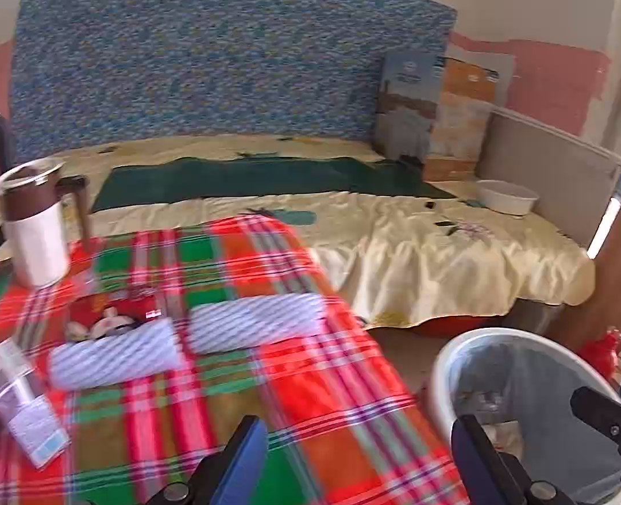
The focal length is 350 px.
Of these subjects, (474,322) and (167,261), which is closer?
(167,261)

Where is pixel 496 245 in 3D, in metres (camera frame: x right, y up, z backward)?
(0.450, 0.033, -0.782)

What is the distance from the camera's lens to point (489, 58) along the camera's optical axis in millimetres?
1376

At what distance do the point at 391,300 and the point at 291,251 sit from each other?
352mm

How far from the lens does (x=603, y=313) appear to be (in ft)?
2.873

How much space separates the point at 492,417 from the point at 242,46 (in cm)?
148.8

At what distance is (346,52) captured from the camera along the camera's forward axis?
1.389m

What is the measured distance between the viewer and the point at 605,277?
0.886 m

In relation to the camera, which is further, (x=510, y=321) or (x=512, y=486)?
(x=510, y=321)

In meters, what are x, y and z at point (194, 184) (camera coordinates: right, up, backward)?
(-0.318, 0.195, -0.925)

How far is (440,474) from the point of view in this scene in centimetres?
19.2

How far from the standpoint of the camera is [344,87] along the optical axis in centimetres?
147.0

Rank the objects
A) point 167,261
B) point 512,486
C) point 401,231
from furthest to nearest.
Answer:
point 401,231 > point 167,261 > point 512,486

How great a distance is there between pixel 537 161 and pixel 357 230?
2.957ft

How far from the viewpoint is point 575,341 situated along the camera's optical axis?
963mm

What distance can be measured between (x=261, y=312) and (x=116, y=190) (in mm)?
791

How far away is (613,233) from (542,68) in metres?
0.757

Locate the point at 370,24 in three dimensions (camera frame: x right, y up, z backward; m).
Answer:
(0.217, 1.048, -1.341)

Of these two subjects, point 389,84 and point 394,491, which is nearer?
point 394,491

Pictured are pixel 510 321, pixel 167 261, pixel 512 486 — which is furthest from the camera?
pixel 510 321

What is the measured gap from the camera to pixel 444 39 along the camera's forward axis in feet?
4.734

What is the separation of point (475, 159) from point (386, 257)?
958 mm

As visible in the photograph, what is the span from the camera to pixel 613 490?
0.169m
